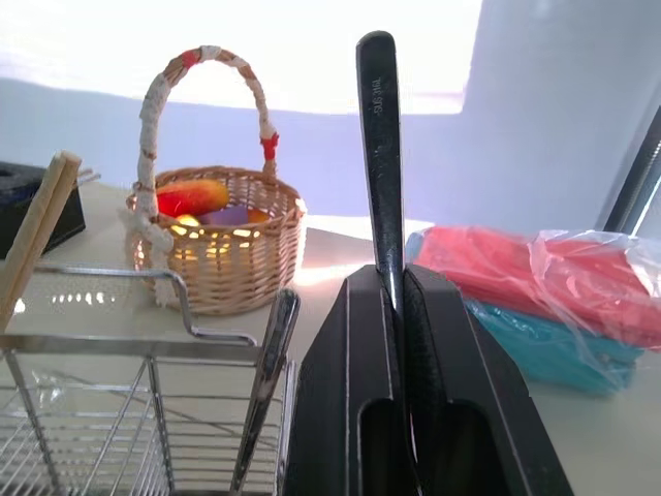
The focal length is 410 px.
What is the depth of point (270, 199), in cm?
54.3
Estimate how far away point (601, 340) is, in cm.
35.3
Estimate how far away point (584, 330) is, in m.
0.353
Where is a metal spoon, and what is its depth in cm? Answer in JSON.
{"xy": [379, 156], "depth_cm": 9.3}
